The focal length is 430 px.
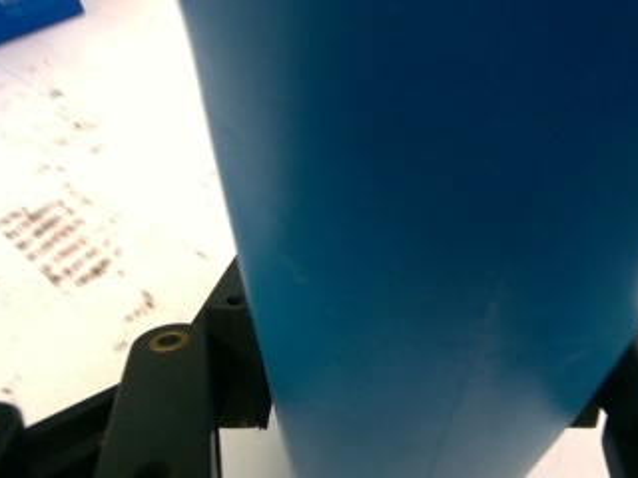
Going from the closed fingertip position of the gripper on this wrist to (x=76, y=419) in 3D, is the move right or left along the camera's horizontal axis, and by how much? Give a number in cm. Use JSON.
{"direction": "left", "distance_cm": 5.3}

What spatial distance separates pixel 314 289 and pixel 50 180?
0.252m

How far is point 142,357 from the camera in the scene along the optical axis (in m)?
0.069

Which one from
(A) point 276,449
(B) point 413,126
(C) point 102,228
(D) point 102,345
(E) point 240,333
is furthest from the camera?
(C) point 102,228

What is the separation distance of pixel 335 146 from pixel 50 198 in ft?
0.818

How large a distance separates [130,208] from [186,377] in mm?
188

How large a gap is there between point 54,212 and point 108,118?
8.3 centimetres

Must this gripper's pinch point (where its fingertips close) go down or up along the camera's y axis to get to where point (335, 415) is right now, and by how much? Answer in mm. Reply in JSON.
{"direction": "down", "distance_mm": 21}

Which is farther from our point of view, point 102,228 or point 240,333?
point 102,228

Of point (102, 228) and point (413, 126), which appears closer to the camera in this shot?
point (413, 126)

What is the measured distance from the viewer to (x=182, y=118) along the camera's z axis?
0.931 feet

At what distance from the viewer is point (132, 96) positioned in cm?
30.4

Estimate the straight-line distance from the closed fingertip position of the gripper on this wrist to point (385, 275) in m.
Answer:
0.066

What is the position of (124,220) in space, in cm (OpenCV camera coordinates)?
(-9.9, -1.0, 22.8)

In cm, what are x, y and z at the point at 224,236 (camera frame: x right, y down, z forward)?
(-4.6, -0.1, 21.7)

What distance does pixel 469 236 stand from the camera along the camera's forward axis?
0.136ft

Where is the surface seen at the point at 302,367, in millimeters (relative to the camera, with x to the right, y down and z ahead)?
(-2, 19, 63)

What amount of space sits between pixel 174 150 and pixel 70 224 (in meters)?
0.070

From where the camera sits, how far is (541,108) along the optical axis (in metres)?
0.033

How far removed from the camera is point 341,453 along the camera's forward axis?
7.5cm

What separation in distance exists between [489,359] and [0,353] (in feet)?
0.656

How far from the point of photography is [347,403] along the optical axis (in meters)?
0.064

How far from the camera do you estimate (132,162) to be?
257 mm

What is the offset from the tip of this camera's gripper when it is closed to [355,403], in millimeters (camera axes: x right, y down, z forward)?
(-11, 18, -48)

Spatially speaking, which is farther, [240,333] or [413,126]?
[240,333]

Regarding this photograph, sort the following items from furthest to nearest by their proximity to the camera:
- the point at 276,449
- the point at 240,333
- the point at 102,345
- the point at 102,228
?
the point at 102,228
the point at 102,345
the point at 276,449
the point at 240,333

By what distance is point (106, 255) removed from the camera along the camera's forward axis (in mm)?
213
